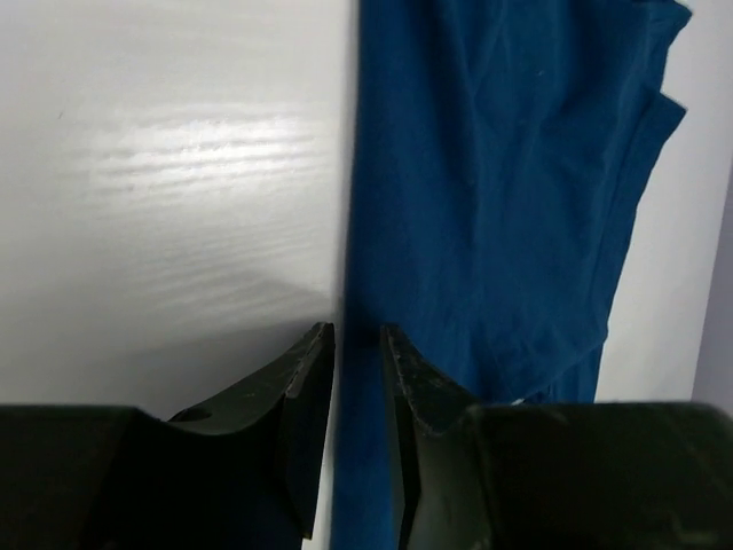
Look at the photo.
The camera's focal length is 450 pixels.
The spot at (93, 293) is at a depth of 10.1 cm.
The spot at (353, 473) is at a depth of 16.8 cm.
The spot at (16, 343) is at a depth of 9.3 cm.
